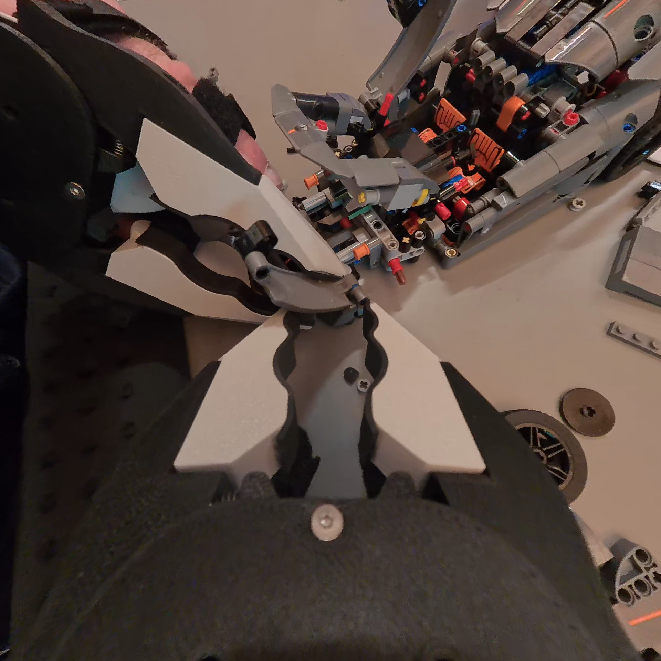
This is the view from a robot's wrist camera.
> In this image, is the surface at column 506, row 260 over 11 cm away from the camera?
Yes.
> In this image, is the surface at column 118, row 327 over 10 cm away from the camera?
Yes.
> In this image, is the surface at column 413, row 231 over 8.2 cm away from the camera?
Yes.
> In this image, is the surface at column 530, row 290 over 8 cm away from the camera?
Yes.
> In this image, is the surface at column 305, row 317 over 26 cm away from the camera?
No.
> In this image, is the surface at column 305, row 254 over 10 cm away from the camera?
Yes.
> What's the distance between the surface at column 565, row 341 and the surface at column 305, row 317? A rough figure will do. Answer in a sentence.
In the real scene, the surface at column 565, row 341 and the surface at column 305, row 317 are separated by 15 cm, point to point.
